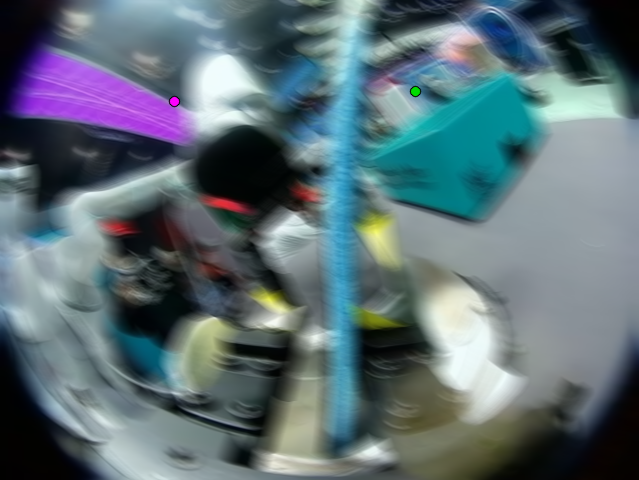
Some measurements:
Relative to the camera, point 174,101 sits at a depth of 4.378 metres.
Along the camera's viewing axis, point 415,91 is 6.089 metres out.
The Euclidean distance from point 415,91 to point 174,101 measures 8.269 metres.
